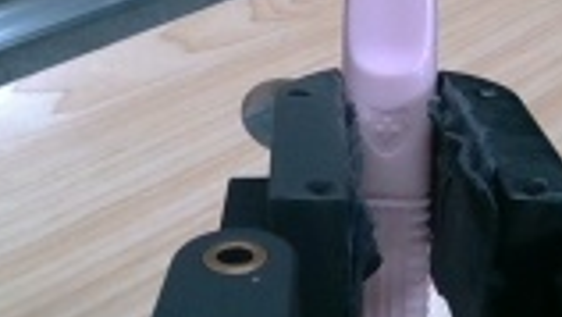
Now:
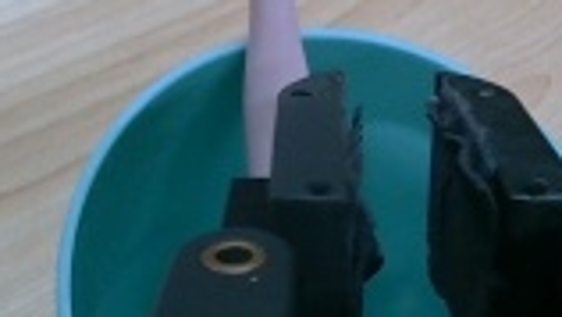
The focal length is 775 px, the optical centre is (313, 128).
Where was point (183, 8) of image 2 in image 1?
[174, 217]
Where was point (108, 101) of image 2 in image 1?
[119, 296]
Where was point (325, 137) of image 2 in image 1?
on the gripper
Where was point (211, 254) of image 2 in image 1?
on the gripper
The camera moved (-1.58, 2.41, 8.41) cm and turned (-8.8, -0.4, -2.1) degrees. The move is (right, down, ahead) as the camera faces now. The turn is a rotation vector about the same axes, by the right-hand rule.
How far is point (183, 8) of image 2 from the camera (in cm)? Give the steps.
Same point in image 1: (174, 217)
Lens distortion: small
Without the rotation = (174, 217) rotated by (8.8, 0.4, 2.1) degrees = (179, 93)
Shift in y = 93 - 8 = 85 px
Pixels from centre = 93 - 128 = -35 px
Depth = (focal length * move down - pixels from centre * move ahead) / shift = (775 * 2.41 - (-35) * 8.41) / 85 = (1867.75 - (-294.35)) / 85 = 2162.1 / 85 = 25.4 cm
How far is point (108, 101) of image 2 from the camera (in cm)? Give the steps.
Same point in image 1: (119, 296)
Lens distortion: small
Without the rotation = (119, 296) rotated by (8.8, 0.4, 2.1) degrees = (125, 167)
Shift in y = 167 - 101 = 66 px
Pixels from centre = 167 - 128 = 39 px
Depth = (focal length * move down - pixels from centre * move ahead) / shift = (775 * 2.41 - 39 * 8.41) / 66 = (1867.75 - 327.99) / 66 = 1539.76 / 66 = 23.3 cm
